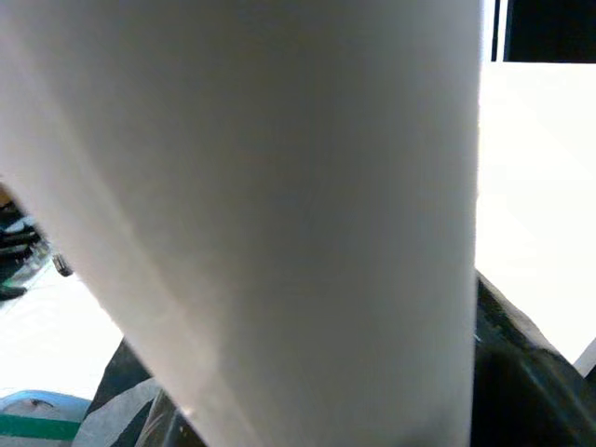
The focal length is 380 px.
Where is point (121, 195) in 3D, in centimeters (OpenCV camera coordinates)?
(-2.3, -0.3, 4.8)

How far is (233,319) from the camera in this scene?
2.13 inches

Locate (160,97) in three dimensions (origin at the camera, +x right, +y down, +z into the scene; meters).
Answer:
(-0.015, -0.013, 0.042)

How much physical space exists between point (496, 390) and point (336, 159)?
4.7 centimetres

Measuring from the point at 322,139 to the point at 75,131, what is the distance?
0.029 meters

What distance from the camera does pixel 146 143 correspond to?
0.145 ft

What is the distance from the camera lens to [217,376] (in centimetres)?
6.0

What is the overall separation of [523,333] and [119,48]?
0.227 feet

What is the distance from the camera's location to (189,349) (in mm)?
59

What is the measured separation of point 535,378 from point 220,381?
48 mm

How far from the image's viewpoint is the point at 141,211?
0.049 meters

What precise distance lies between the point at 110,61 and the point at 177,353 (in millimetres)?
44

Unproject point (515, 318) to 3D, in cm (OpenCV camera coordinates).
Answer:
(3.6, 1.7, 6.2)

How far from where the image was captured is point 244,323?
0.054 metres

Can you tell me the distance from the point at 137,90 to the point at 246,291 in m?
0.028

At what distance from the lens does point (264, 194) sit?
0.152ft

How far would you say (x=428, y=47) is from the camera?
0.141 ft

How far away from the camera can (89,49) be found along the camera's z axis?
0.040 meters
